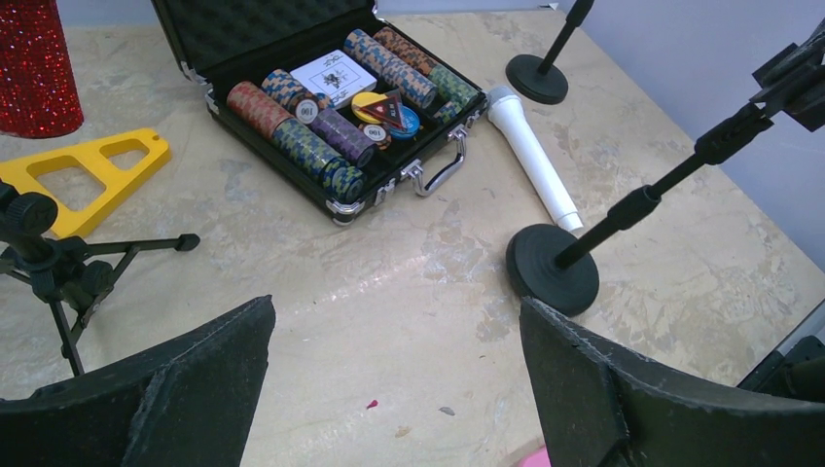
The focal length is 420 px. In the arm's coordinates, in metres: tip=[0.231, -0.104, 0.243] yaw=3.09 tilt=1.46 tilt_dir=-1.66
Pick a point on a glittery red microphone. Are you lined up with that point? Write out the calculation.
Glittery red microphone: pixel (41, 114)
Going straight down, the gripper lands at: (326, 428)
Gap right in the image ≈ -0.175 m
Gap up in the image ≈ 0.106 m
Image right, in the arm's axes = (cos(yaw), sin(yaw)) = (cos(3.09), sin(3.09)) = (-0.999, 0.052)
Image up, in the arm's axes = (-sin(yaw), cos(yaw)) = (-0.052, -0.999)
Move = gap right × image right + gap up × image up = -0.175 × (-0.999, 0.052) + 0.106 × (-0.052, -0.999) = (0.169, -0.115) m
New position = tip + move = (0.231, -0.104) + (0.169, -0.115) = (0.400, -0.219) m
Distance to move = √(0.169² + (-0.115)²) = 0.204 m
Lined up (within 0.02 m)? 0.204 ≥ 0.02, so no
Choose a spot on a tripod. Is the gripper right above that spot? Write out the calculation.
Tripod: pixel (41, 262)
Going straight down, the gripper lands at: (326, 428)
Gap right in the image ≈ -0.183 m
Gap up in the image ≈ 0.062 m
Image right, in the arm's axes = (cos(yaw), sin(yaw)) = (cos(3.09), sin(3.09)) = (-0.999, 0.052)
Image up, in the arm's axes = (-sin(yaw), cos(yaw)) = (-0.052, -0.999)
Move = gap right × image right + gap up × image up = -0.183 × (-0.999, 0.052) + 0.062 × (-0.052, -0.999) = (0.180, -0.071) m
New position = tip + move = (0.231, -0.104) + (0.180, -0.071) = (0.411, -0.175) m
Distance to move = √(0.180² + (-0.071)²) = 0.193 m
Lined up (within 0.02 m)? 0.193 ≥ 0.02, so no
